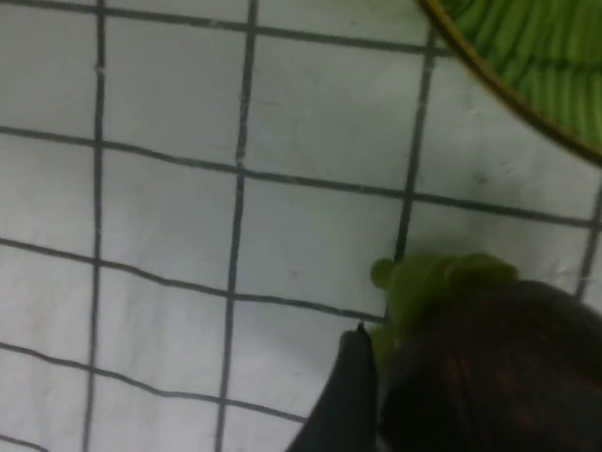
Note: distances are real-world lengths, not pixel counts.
How far from the spot at (458, 227) is the spot at (565, 28)? No need to be exact.
Answer: ~0.05 m.
Say the depth of the spot at (147, 304). No need to be exact.
Answer: ~0.18 m.
Can you estimate how far the spot at (379, 27) is from the spot at (163, 132)? No need to be exact.
Answer: ~0.07 m.
Depth order question: does the spot at (43, 190) come after the spot at (565, 28) going away from the camera?
Answer: Yep.
